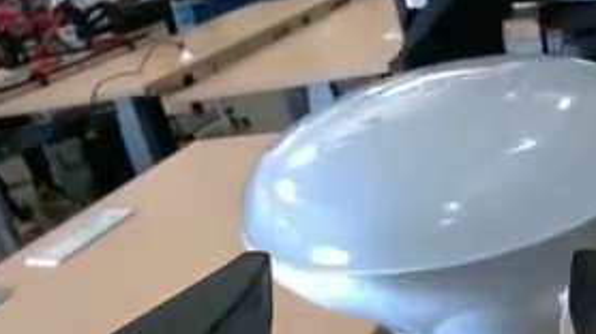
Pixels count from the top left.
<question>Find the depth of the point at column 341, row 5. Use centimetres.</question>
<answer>approx. 337.5 cm</answer>
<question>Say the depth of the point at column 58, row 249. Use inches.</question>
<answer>approx. 45.5 in</answer>
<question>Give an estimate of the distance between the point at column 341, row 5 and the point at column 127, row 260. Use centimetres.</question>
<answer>approx. 255.6 cm</answer>
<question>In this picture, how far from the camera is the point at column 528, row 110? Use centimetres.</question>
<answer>approx. 14.9 cm</answer>
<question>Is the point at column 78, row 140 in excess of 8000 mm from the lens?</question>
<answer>nope</answer>
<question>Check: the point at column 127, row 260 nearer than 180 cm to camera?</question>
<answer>yep</answer>
